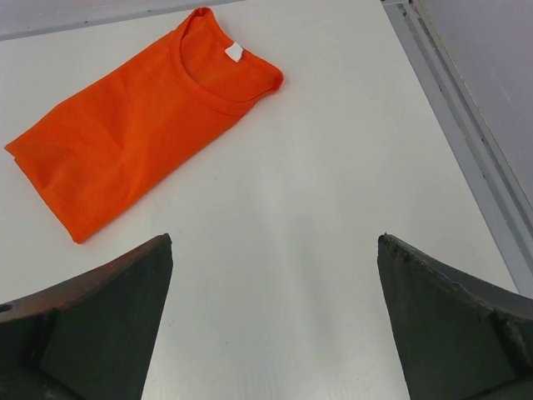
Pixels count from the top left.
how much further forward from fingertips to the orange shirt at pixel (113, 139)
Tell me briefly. Roughly 22.2cm.
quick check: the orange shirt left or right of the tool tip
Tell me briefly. Left, as far as I can tell.
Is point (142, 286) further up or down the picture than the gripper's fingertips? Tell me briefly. In the picture, point (142, 286) appears further down.
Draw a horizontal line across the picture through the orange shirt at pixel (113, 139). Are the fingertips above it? No.
